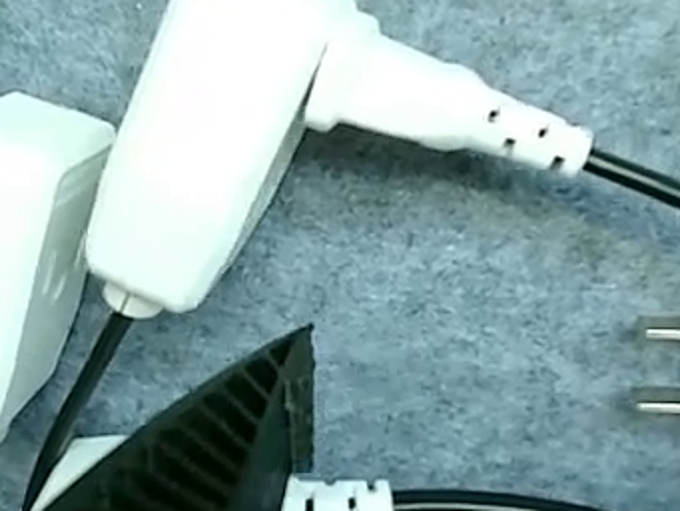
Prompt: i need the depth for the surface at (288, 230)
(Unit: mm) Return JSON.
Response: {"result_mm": 152}

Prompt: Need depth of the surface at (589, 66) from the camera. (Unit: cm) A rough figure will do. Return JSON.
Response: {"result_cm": 14}

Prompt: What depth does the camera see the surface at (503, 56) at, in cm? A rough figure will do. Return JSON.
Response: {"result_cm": 14}

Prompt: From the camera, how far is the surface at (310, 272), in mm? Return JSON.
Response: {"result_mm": 154}

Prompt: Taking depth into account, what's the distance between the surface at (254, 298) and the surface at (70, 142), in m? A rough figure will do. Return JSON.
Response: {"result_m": 0.04}

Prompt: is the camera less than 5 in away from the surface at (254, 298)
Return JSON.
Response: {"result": false}

